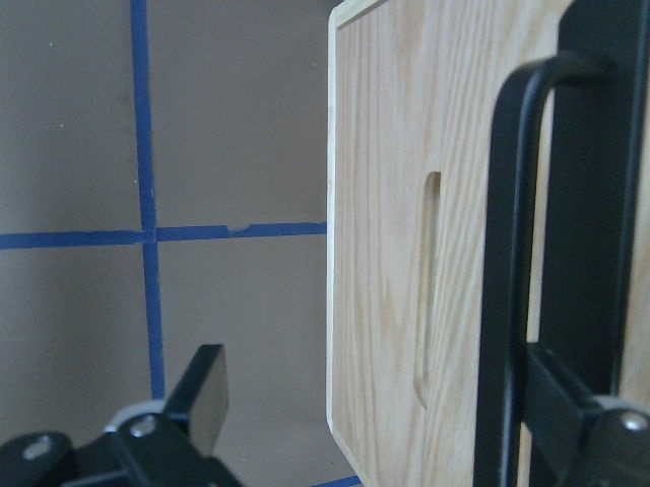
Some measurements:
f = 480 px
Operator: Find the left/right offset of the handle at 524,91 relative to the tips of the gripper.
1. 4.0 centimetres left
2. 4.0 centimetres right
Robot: 2
